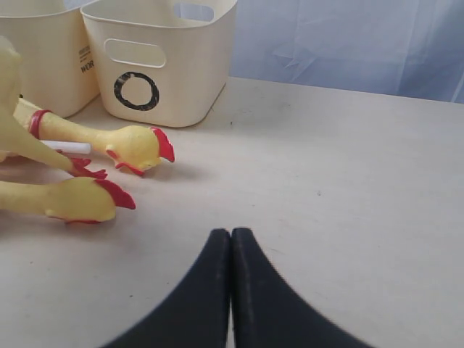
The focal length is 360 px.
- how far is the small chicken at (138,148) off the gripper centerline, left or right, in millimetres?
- left 100 mm
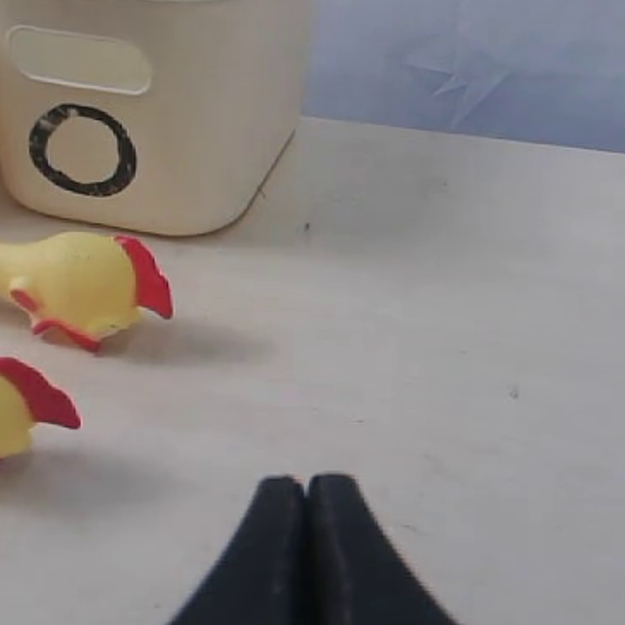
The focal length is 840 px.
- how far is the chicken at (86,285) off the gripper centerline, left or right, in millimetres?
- left 100 mm
